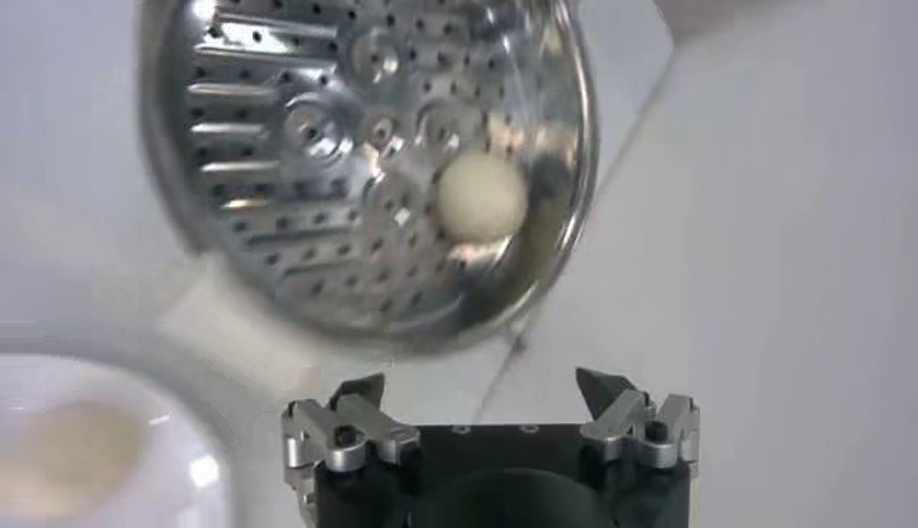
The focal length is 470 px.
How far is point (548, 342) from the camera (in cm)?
59.1
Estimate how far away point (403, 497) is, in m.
0.134
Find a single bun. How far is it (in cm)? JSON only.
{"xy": [481, 197], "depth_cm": 35.0}
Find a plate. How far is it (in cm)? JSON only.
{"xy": [85, 446], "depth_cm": 36.7}
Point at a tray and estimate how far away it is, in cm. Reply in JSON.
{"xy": [359, 145], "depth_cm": 33.5}
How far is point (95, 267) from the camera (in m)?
0.373
